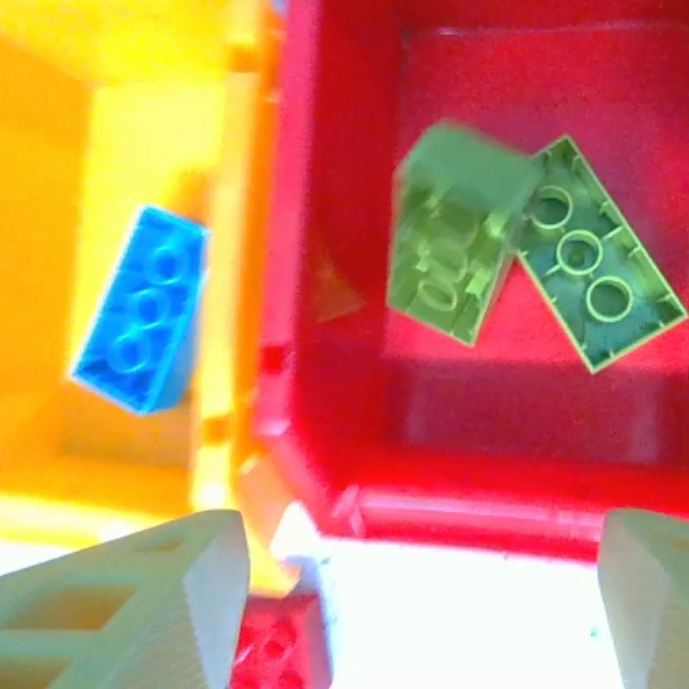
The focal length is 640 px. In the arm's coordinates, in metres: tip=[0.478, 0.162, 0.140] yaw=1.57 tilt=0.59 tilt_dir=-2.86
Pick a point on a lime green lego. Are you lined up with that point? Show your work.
Lime green lego: at (609, 295)
Going straight down, the gripper lands at: (483, 451)
Error right in the image ≈ 0.038 m
Error up in the image ≈ 0.045 m
Image right, in the arm's axes = (cos(yaw), sin(yaw)) = (cos(1.57), sin(1.57)) = (0.001, 1.000)
Image up, in the arm's axes = (-sin(yaw), cos(yaw)) = (-1.000, 0.001)
Move = error right * image right + error up * image up = 0.038 * (0.001, 1.000) + 0.045 * (-1.000, 0.001) = (-0.045, 0.038) m
New position = tip + move = (0.478, 0.162) + (-0.045, 0.038) = (0.433, 0.200) m
Length of the move = sqrt((-0.045)^2 + 0.038^2) = 0.059 m
Lined up (within 0.02 m)? 0.059 >= 0.02, so no
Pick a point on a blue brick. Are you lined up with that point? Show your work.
Blue brick: at (136, 360)
Going straight down, the gripper lands at: (483, 451)
Error right in the image ≈ -0.116 m
Error up in the image ≈ 0.028 m
Image right, in the arm's axes = (cos(yaw), sin(yaw)) = (cos(1.57), sin(1.57)) = (0.001, 1.000)
Image up, in the arm's axes = (-sin(yaw), cos(yaw)) = (-1.000, 0.001)
Move = error right * image right + error up * image up = -0.116 * (0.001, 1.000) + 0.028 * (-1.000, 0.001) = (-0.028, -0.116) m
New position = tip + move = (0.478, 0.162) + (-0.028, -0.116) = (0.450, 0.046) m
Length of the move = sqrt((-0.028)^2 + (-0.116)^2) = 0.119 m
Lined up (within 0.02 m)? 0.119 >= 0.02, so no
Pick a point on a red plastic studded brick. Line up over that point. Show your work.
Red plastic studded brick: at (282, 648)
Going straight down, the gripper lands at: (483, 451)
Error right in the image ≈ -0.066 m
Error up in the image ≈ -0.064 m
Image right, in the arm's axes = (cos(yaw), sin(yaw)) = (cos(1.57), sin(1.57)) = (0.001, 1.000)
Image up, in the arm's axes = (-sin(yaw), cos(yaw)) = (-1.000, 0.001)
Move = error right * image right + error up * image up = -0.066 * (0.001, 1.000) + (-0.064) * (-1.000, 0.001) = (0.064, -0.066) m
New position = tip + move = (0.478, 0.162) + (0.064, -0.066) = (0.542, 0.096) m
Length of the move = sqrt(0.064^2 + (-0.066)^2) = 0.092 m
Lined up already (within 0.02 m)? 0.092 >= 0.02, so no
